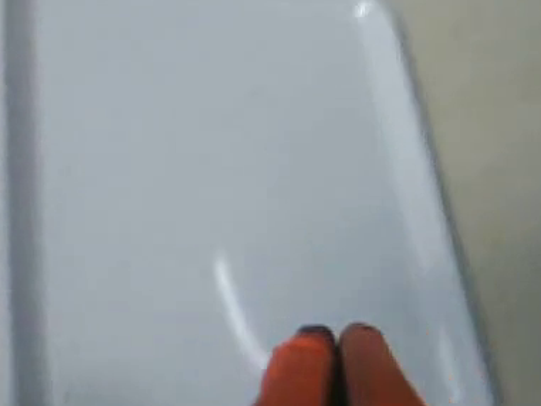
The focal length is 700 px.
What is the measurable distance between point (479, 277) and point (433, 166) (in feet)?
0.191

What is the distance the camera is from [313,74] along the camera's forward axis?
347 millimetres

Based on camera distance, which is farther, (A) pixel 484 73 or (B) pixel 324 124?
(A) pixel 484 73

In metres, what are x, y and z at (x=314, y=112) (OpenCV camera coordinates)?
(0.021, -0.044, 0.338)

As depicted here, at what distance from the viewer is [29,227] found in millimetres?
281

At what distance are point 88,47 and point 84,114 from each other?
0.110ft

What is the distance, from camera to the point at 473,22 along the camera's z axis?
15.47 inches

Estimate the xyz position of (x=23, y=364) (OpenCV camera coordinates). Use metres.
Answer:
(-0.087, 0.057, 0.261)

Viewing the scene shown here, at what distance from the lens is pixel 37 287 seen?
0.274m

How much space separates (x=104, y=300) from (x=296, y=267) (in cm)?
8.0

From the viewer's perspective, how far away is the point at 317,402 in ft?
0.295

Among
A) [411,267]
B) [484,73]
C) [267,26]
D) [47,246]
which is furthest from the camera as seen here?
[484,73]

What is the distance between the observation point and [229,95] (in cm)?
32.9

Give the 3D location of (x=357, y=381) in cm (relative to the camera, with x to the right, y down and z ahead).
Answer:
(1.2, 2.4, 9.5)

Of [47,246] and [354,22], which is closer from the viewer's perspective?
[47,246]

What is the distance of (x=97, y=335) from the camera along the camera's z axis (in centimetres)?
27.5

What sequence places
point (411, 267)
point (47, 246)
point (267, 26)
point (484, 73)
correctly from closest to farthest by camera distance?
point (47, 246) < point (411, 267) < point (267, 26) < point (484, 73)

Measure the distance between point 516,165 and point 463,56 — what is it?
0.069 metres

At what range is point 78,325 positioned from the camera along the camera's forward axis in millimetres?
275

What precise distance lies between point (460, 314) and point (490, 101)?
12.6 centimetres

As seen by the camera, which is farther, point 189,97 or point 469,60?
point 469,60

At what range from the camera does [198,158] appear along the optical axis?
1.027 ft
